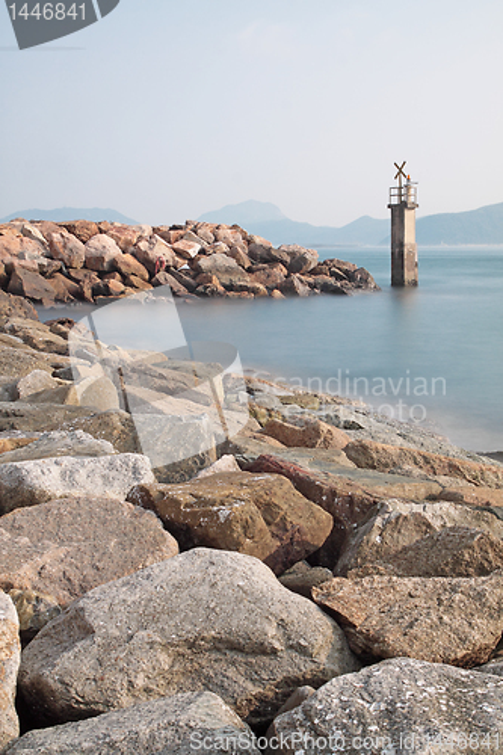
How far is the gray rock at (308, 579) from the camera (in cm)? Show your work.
Opposite edges: (278, 579), (332, 576)
Physical size ≈ 22.2 cm
Size in the image = √((332 - 278)² + (579 - 576)²) = 54 px
Focal length ≈ 600 px
Distance from the camera = focal length · physical size / size in the image = 600 · 22.2 / 54 = 246.7 cm
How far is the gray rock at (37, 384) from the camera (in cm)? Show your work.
Opposite edges: (16, 391), (56, 379)
Physical size ≈ 33.9 cm
Size in the image = √((56 - 16)² + (391 - 379)²) = 42 px
Distance from the camera = focal length · physical size / size in the image = 600 · 33.9 / 42 = 484.3 cm
